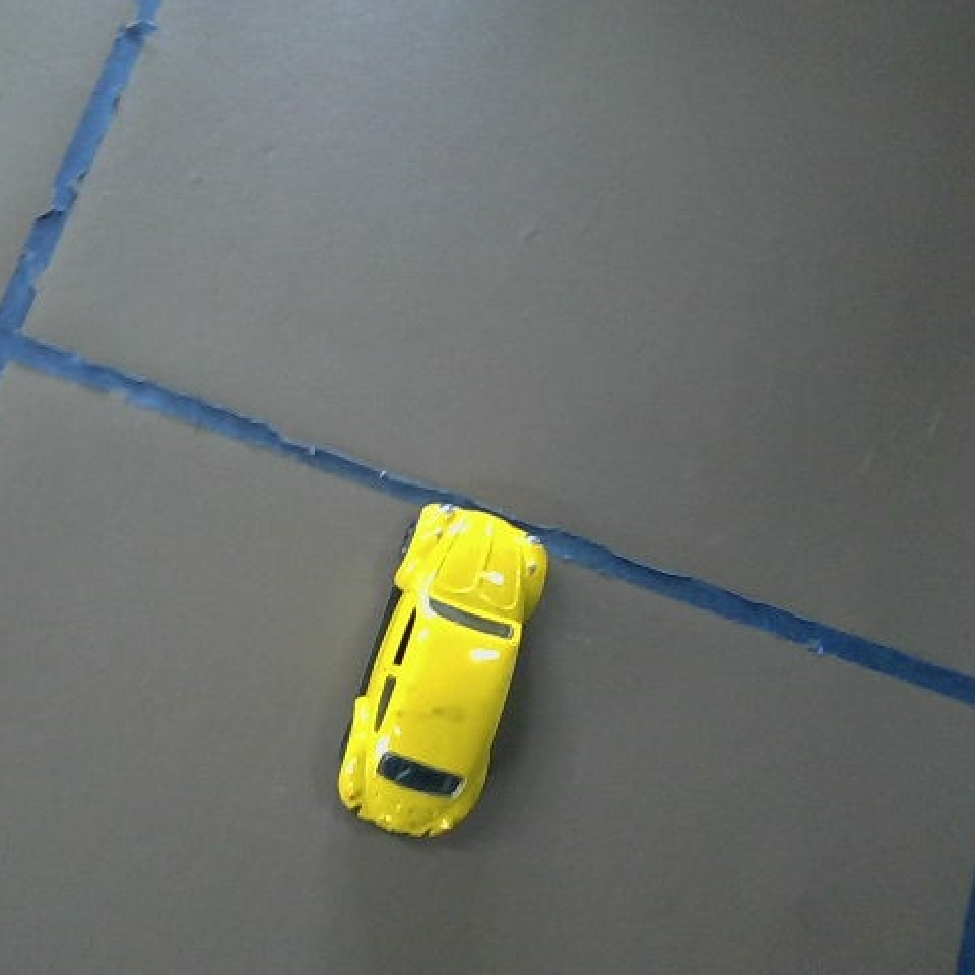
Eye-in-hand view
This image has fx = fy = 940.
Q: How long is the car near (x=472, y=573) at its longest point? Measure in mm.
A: 107 mm.
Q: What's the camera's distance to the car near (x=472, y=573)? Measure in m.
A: 0.308 m.
